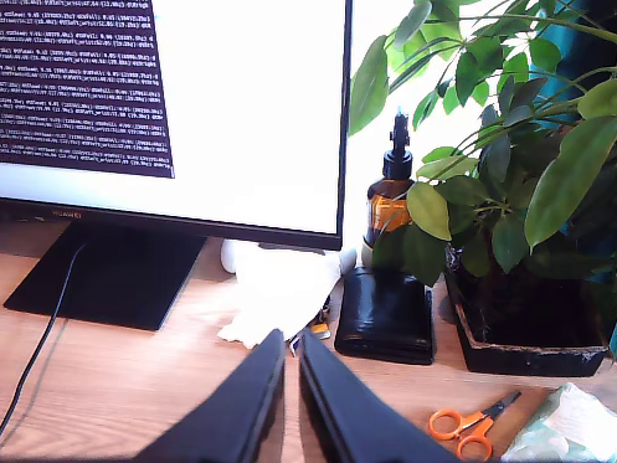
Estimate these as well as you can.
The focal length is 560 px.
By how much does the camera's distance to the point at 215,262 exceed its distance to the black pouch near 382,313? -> About 10.1 centimetres.
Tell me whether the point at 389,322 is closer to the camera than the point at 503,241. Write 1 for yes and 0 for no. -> 0
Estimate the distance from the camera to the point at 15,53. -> About 46.4 centimetres.
